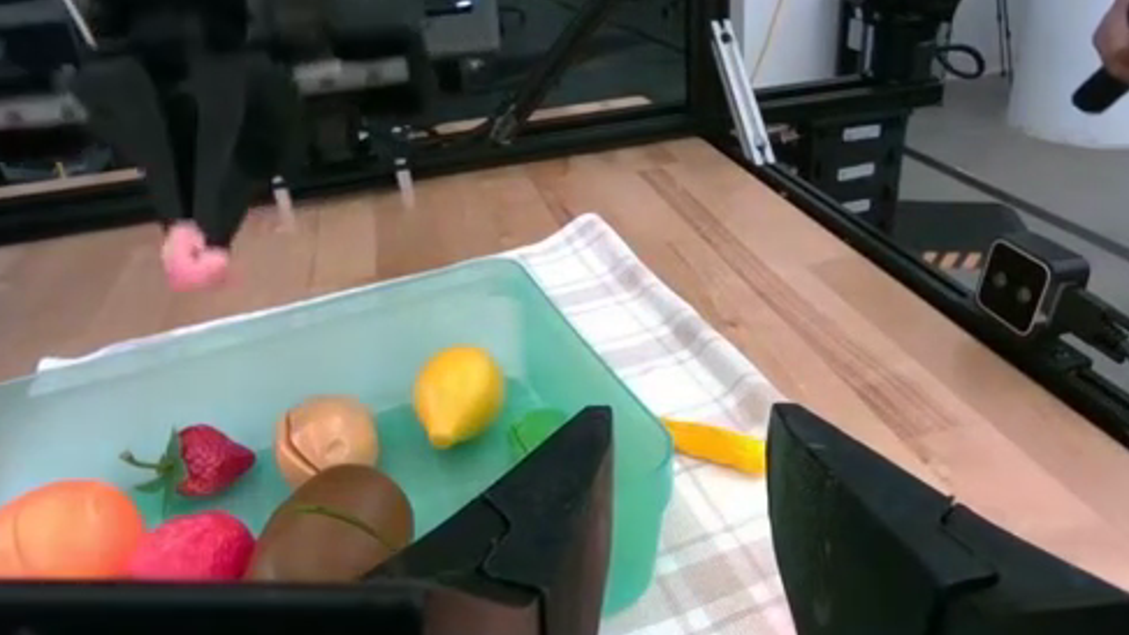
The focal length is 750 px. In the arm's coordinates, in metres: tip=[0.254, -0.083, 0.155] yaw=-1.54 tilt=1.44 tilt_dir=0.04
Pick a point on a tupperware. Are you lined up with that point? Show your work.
Tupperware: pixel (40, 429)
Where the gripper would land if it went straight down: below the image
Error right in the image ≈ -0.269 m
Error up in the image ≈ 0.171 m
Image right, in the arm's axes = (cos(yaw), sin(yaw)) = (cos(-1.54), sin(-1.54)) = (0.031, -1.000)
Image up, in the arm's axes = (-sin(yaw), cos(yaw)) = (1.000, 0.031)
Move = error right × image right + error up × image up = -0.269 × (0.031, -1.000) + 0.171 × (1.000, 0.031) = (0.163, 0.274) m
Target = tip + move = (0.254, -0.083) + (0.163, 0.274) = (0.417, 0.191) m
Length of the move = √(0.163² + 0.274²) = 0.319 m
Lined up (within 0.02 m)? 0.319 ≥ 0.02, so no
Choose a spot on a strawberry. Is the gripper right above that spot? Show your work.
Strawberry: pixel (205, 462)
Where the gripper would land if it went straight down: below the image
Error right in the image ≈ -0.203 m
Error up in the image ≈ 0.171 m
Image right, in the arm's axes = (cos(yaw), sin(yaw)) = (cos(-1.54), sin(-1.54)) = (0.031, -1.000)
Image up, in the arm's axes = (-sin(yaw), cos(yaw)) = (1.000, 0.031)
Move = error right × image right + error up × image up = -0.203 × (0.031, -1.000) + 0.171 × (1.000, 0.031) = (0.165, 0.208) m
Target = tip + move = (0.254, -0.083) + (0.165, 0.208) = (0.419, 0.125) m
Length of the move = √(0.165² + 0.208²) = 0.265 m
Lined up (within 0.02 m)? 0.265 ≥ 0.02, so no
